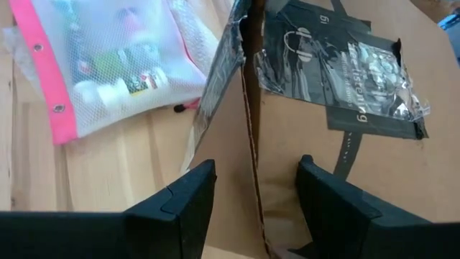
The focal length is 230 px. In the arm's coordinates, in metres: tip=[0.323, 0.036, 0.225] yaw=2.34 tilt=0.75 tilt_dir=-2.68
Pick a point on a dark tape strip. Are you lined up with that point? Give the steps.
Dark tape strip: pixel (352, 137)
Where the gripper would land if lowered vertically: (253, 172)
Offset right in the image ≈ 0.054 m
Offset up in the image ≈ 0.020 m
Image right, in the arm's axes = (cos(yaw), sin(yaw)) = (cos(2.34), sin(2.34)) = (-0.696, 0.718)
Image up, in the arm's axes = (-sin(yaw), cos(yaw)) = (-0.718, -0.696)
Move = offset right · image right + offset up · image up = 0.054 · (-0.696, 0.718) + 0.020 · (-0.718, -0.696) = (-0.052, 0.025) m
Target = tip + move = (0.323, 0.036) + (-0.052, 0.025) = (0.271, 0.061) m
Distance to move = √((-0.052)² + 0.025²) = 0.058 m
Lined up (within 0.02 m)? 0.058 ≥ 0.02, so no
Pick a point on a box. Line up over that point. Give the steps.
Box: pixel (398, 162)
Where the gripper would land if lowered vertically: (253, 172)
Offset right in the image ≈ 0.086 m
Offset up in the image ≈ 0.008 m
Image right, in the arm's axes = (cos(yaw), sin(yaw)) = (cos(2.34), sin(2.34)) = (-0.696, 0.718)
Image up, in the arm's axes = (-sin(yaw), cos(yaw)) = (-0.718, -0.696)
Move = offset right · image right + offset up · image up = 0.086 · (-0.696, 0.718) + 0.008 · (-0.718, -0.696) = (-0.066, 0.056) m
Target = tip + move = (0.323, 0.036) + (-0.066, 0.056) = (0.257, 0.092) m
Distance to move = √((-0.066)² + 0.056²) = 0.087 m
Lined up before the move (within 0.02 m)? 0.087 ≥ 0.02, so no
